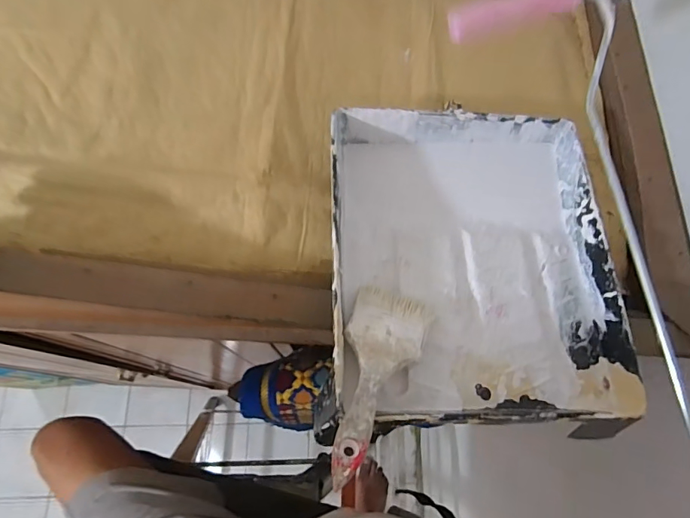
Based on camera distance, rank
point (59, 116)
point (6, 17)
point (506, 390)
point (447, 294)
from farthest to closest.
point (6, 17), point (59, 116), point (447, 294), point (506, 390)

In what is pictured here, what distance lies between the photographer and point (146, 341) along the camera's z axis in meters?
1.310

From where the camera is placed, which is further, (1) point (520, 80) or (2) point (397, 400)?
(1) point (520, 80)

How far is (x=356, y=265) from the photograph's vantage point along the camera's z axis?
1.566 feet

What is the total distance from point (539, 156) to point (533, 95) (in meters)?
0.105

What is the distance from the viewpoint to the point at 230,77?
606mm

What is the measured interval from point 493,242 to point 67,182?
496 millimetres

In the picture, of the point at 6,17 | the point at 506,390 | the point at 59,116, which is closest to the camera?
the point at 506,390

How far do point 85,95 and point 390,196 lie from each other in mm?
422

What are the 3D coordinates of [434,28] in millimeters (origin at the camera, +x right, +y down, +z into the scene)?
(131, -334, 645)

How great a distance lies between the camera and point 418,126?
53.7cm

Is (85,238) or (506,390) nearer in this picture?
(506,390)

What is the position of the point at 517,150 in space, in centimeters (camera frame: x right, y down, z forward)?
(21.8, -13.7, 55.6)

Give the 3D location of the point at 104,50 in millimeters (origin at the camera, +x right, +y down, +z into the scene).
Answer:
(-325, -282, 626)

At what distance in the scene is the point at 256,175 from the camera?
21.00 inches

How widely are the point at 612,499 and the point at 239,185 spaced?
75.8 cm

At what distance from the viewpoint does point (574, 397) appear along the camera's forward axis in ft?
1.421

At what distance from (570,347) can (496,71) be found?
38.7 centimetres

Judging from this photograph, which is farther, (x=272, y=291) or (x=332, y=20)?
(x=332, y=20)

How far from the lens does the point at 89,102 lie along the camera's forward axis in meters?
0.599

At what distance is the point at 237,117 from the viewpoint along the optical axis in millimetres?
583

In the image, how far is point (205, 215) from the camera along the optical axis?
529 millimetres

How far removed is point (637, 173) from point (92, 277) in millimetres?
622
